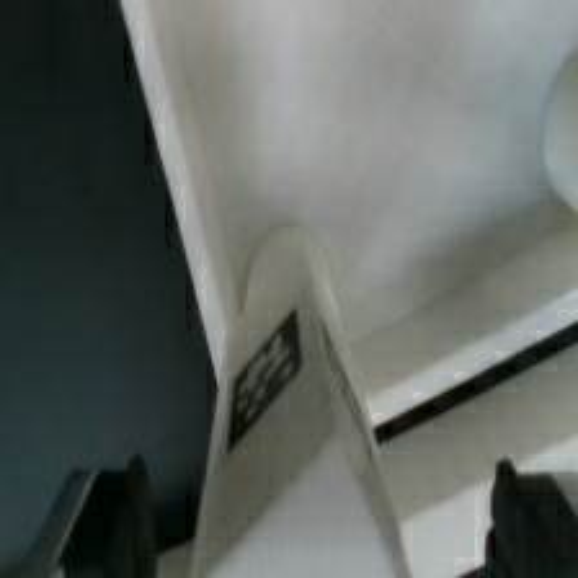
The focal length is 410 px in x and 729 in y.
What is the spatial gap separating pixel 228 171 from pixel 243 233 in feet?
0.046

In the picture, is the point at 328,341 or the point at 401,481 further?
the point at 401,481

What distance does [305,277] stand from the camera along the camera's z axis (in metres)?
0.117

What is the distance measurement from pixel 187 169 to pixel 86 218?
5.4cm

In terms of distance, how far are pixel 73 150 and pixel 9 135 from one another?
0.022m

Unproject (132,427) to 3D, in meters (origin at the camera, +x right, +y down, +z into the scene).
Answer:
(-0.065, 0.033, 0.167)

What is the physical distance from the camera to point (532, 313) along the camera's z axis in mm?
134

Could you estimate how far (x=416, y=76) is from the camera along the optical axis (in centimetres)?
14.6

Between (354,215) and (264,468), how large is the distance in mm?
91

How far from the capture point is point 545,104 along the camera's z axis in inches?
5.90

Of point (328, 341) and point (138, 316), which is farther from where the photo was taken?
point (138, 316)

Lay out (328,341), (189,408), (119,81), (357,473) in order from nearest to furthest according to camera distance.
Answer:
(357,473)
(328,341)
(119,81)
(189,408)

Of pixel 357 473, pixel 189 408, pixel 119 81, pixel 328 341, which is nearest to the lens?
pixel 357 473

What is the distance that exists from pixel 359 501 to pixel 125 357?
12.1cm

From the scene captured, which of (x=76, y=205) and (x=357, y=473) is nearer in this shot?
(x=357, y=473)

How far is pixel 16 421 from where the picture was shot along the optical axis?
16.4 cm

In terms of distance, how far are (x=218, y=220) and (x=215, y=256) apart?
1.8 cm

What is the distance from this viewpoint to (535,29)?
14.5 centimetres

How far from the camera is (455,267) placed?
0.160m

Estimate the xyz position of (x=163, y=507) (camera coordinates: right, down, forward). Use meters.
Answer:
(-0.055, 0.054, 0.175)

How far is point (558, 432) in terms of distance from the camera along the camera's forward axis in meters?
0.148

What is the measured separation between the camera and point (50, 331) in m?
0.158

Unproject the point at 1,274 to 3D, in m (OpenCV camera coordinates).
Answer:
(-0.110, -0.002, 0.153)
